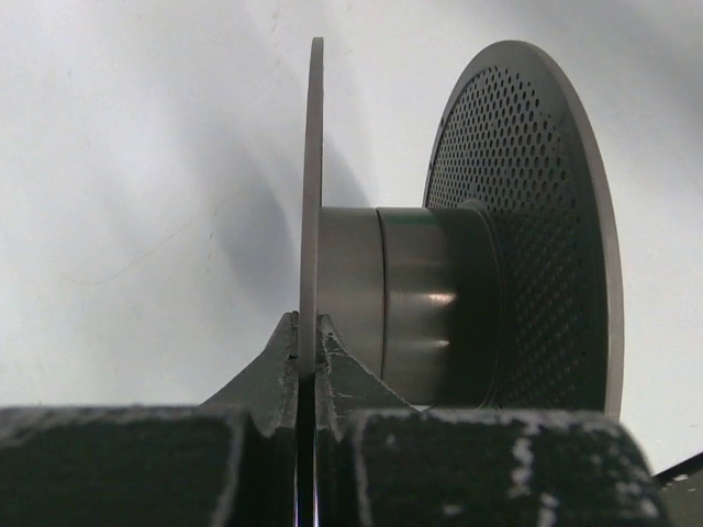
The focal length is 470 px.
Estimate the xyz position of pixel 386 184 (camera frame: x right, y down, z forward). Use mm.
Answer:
(25, -59, 357)

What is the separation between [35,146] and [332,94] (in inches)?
10.07

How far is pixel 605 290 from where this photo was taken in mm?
112

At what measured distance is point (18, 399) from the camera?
0.354 m

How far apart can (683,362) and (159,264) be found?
379 millimetres

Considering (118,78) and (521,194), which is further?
(118,78)

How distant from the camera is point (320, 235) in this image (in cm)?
16.3

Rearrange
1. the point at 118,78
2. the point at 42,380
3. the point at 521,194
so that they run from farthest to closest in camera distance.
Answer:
the point at 118,78
the point at 42,380
the point at 521,194

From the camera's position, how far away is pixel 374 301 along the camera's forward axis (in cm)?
15.7

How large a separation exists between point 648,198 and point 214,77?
13.31 inches

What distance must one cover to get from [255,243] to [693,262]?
0.307 meters

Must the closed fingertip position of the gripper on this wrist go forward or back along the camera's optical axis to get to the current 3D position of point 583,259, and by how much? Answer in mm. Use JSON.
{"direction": "back", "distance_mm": 28}

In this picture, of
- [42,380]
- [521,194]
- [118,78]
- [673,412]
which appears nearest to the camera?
[521,194]

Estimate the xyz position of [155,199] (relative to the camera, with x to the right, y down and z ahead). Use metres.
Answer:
(-0.158, -0.052, 0.368)

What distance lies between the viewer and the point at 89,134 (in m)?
0.379

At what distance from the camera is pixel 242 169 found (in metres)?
0.366

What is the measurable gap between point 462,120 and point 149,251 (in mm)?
268

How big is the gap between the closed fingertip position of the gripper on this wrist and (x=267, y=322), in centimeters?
20.9

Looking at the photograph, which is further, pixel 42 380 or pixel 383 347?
pixel 42 380

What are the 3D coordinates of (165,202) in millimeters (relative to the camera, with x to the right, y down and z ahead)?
(-149, -49, 367)

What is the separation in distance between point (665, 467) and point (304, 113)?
0.352 m

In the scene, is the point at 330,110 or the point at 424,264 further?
the point at 330,110

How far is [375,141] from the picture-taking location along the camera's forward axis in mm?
362

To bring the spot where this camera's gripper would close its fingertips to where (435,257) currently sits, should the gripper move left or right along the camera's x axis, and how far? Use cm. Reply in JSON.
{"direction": "right", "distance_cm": 4.1}

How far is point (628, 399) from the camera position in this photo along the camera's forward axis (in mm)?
329

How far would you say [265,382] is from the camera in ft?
0.288

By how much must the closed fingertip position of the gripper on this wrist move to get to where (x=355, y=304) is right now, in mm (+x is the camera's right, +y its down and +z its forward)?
(14, -6, 7)
